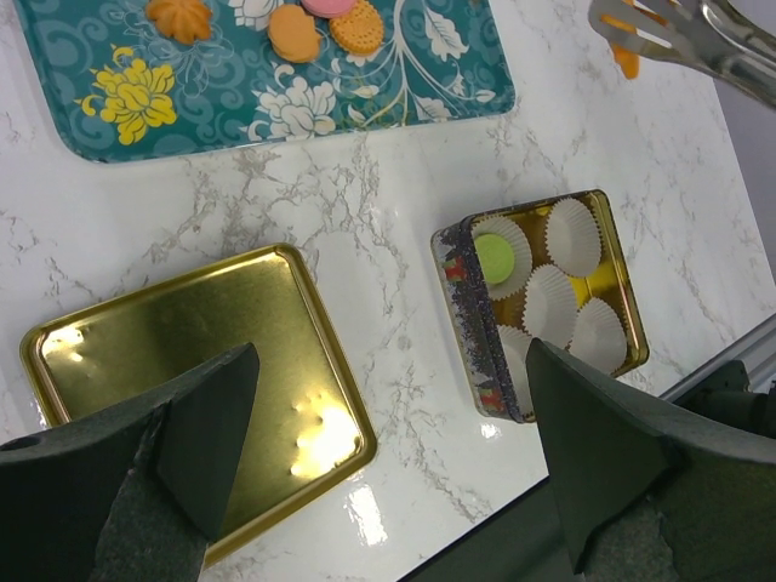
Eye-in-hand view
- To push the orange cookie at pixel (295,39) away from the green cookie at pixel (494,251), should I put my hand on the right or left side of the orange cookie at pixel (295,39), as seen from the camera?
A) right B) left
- A
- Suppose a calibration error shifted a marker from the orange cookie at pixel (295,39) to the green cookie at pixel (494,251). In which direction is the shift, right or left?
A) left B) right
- B
